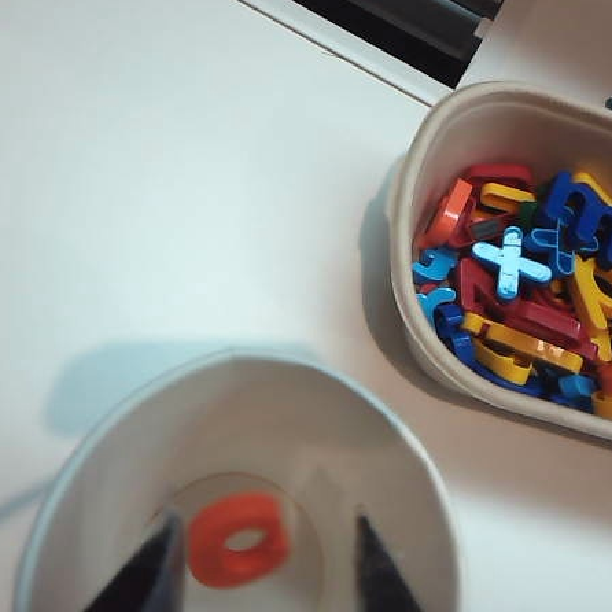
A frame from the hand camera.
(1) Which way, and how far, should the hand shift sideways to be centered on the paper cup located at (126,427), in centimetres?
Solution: left by 2.7 cm
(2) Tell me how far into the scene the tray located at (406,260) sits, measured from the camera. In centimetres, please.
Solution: 17.7 cm
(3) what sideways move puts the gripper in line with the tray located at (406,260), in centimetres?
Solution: right by 3.0 cm
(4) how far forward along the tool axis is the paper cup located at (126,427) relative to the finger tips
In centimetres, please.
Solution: 2.0 cm
